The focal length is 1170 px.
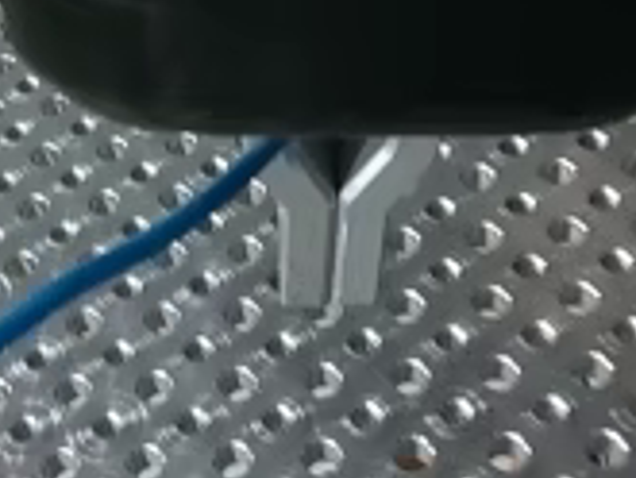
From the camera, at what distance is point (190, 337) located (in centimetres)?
28.4

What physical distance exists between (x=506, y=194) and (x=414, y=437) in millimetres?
74

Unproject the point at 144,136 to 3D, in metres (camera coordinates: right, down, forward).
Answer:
(-0.049, -0.029, 0.329)

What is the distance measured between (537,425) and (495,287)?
0.04 metres

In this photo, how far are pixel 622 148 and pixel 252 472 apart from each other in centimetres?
12.8

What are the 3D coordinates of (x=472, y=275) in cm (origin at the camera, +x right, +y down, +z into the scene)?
(3.7, 0.9, 28.7)

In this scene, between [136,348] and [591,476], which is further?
[136,348]

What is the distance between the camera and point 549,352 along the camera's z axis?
271 mm

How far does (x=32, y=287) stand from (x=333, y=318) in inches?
3.09

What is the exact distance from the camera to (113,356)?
0.936 feet

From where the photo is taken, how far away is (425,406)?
26.5 cm

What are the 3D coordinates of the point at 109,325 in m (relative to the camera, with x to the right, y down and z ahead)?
(-0.052, 0.022, 0.289)

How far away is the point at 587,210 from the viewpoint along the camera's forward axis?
0.30 meters

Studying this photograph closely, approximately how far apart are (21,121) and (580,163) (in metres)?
0.16

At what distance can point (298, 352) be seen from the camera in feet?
0.91

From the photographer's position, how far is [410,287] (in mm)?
287

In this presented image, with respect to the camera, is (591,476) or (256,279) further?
(256,279)

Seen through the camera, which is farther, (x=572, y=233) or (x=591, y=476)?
(x=572, y=233)

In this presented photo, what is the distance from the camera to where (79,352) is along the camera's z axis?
0.28m

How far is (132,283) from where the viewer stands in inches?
11.67

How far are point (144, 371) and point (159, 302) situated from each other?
0.02 meters
